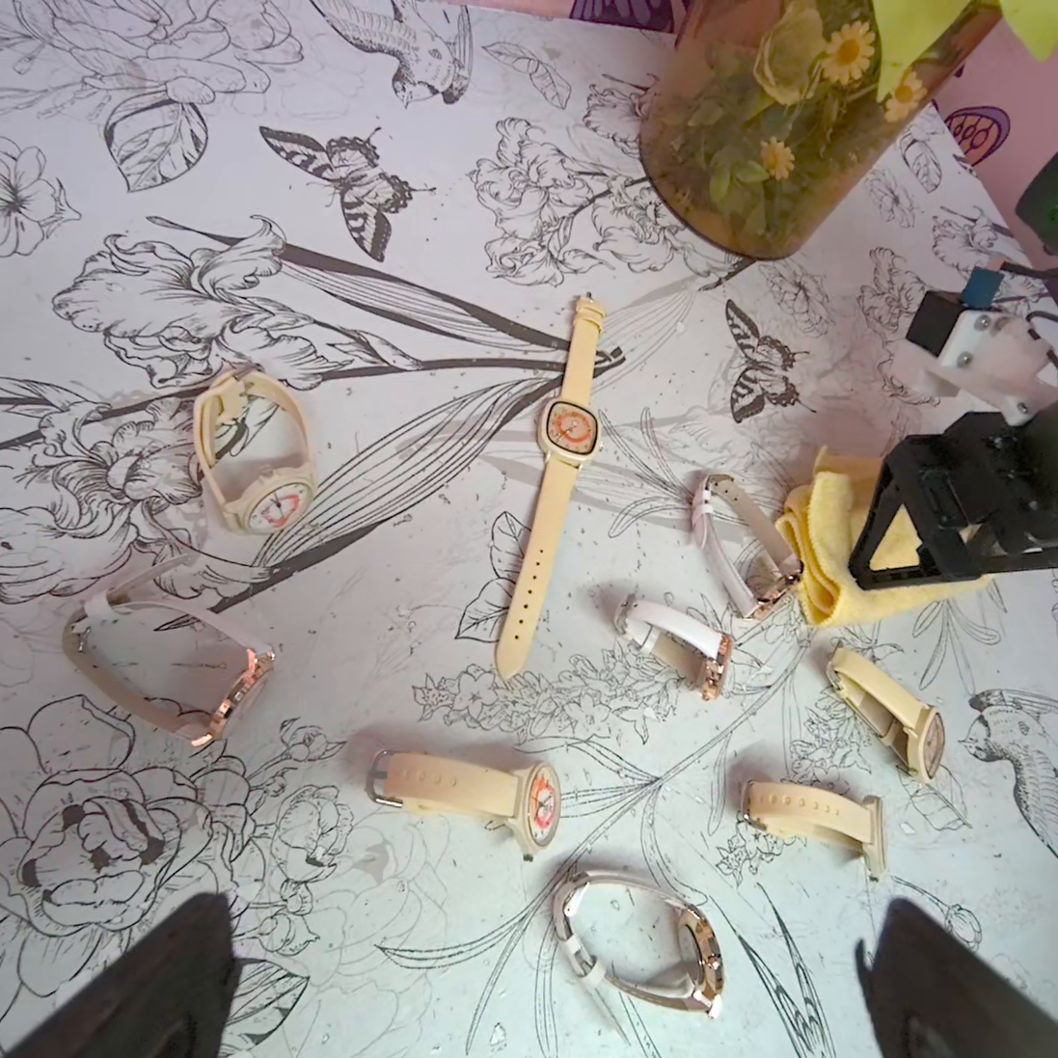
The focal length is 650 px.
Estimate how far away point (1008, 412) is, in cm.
32.2
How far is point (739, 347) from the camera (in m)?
0.421
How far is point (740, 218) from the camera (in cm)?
43.0
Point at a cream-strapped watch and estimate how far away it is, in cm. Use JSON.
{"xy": [569, 423], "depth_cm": 34.6}
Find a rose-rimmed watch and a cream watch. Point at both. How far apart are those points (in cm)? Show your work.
Rose-rimmed watch: at (659, 633), depth: about 31.4 cm
Cream watch: at (904, 720), depth: about 32.8 cm
Gap across the image: about 13.3 cm
Depth gap = 32.8 - 31.4 = 1.4 cm
Distance = sqrt(gap across the image^2 + depth gap^2) = sqrt(13.3^2 + 1.4^2) = 13.4 cm
